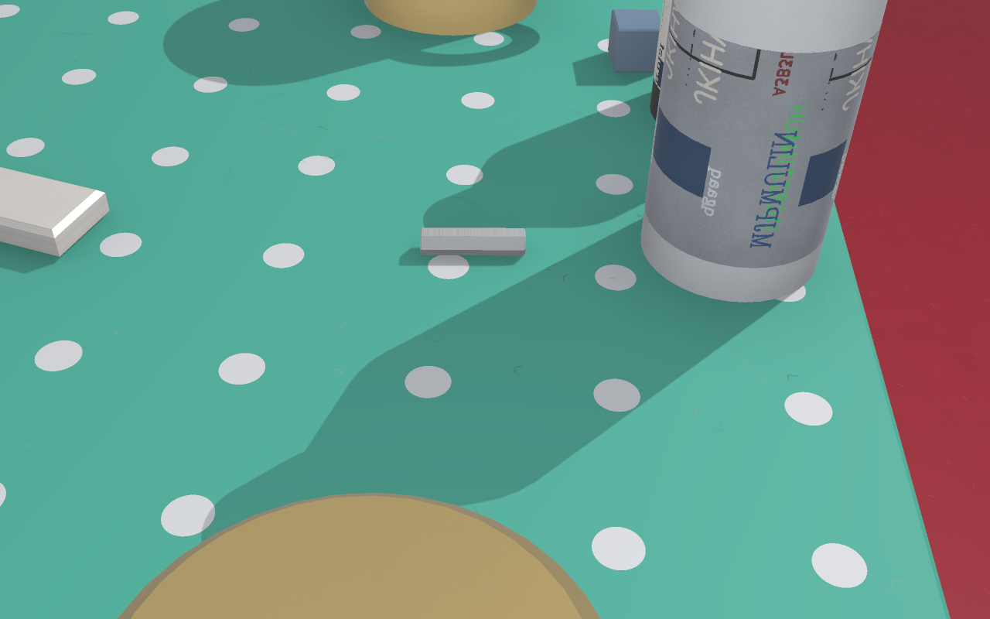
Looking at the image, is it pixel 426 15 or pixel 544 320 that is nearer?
pixel 544 320

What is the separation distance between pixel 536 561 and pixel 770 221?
0.737 ft

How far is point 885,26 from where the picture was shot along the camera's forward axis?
2627mm

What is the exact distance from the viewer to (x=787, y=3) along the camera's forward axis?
1.020ft

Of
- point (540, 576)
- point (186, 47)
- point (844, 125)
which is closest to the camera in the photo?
point (540, 576)

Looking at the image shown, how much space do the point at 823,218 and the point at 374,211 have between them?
0.16m

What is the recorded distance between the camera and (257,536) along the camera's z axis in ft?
0.53

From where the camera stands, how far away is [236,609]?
153 mm

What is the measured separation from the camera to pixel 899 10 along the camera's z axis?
2.70m

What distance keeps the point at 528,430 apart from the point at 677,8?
137mm

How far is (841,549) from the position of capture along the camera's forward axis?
0.986 feet

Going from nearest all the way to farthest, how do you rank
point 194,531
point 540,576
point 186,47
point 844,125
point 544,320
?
1. point 540,576
2. point 194,531
3. point 844,125
4. point 544,320
5. point 186,47

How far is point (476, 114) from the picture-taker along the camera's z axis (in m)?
0.47

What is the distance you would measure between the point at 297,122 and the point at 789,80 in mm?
219

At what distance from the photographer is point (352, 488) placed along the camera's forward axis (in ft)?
1.03

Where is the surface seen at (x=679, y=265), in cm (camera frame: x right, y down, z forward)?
(6.4, -1.5, 38.1)

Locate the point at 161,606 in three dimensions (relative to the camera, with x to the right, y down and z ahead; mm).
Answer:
(-46, 41, 153)

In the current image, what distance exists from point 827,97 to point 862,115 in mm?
2108

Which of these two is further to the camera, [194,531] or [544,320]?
[544,320]

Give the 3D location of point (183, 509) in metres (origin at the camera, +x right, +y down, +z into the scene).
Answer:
(-0.086, 0.055, 0.306)

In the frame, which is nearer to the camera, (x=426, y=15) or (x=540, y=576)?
(x=540, y=576)

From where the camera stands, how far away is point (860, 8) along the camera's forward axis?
31.6 cm

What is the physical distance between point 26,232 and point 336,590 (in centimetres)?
27.7
